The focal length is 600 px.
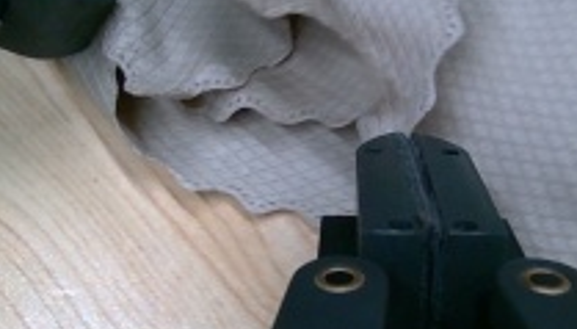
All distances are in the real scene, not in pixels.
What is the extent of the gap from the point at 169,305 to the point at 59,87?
0.06 m

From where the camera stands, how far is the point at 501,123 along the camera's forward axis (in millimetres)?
97

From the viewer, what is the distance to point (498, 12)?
10.4 centimetres

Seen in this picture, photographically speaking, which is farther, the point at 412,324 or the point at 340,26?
the point at 340,26

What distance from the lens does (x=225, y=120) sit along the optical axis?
117mm

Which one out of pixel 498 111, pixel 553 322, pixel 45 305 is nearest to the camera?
pixel 553 322

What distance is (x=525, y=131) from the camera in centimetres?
9.5

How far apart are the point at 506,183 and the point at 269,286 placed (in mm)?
49

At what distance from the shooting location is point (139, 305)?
0.389 feet

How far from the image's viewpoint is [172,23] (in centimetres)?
12.8

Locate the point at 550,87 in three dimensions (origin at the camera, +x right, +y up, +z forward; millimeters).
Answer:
(44, 13, 96)

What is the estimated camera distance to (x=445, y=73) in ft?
0.34

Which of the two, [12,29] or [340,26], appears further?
[12,29]

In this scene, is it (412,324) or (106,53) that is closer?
(412,324)

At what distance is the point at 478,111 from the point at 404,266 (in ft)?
0.12

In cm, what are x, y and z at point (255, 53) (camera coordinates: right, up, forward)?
(-0.6, 2.2, 12.2)

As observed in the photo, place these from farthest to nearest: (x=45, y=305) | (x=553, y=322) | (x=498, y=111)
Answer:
(x=45, y=305) > (x=498, y=111) > (x=553, y=322)

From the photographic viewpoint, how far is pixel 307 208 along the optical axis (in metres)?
0.11

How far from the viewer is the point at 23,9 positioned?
123 mm

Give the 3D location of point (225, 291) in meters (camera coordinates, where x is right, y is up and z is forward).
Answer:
(-0.012, -0.024, 0.117)

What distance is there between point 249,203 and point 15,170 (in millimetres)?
56

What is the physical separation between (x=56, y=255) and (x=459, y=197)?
0.09 m

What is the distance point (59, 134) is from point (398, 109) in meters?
0.08
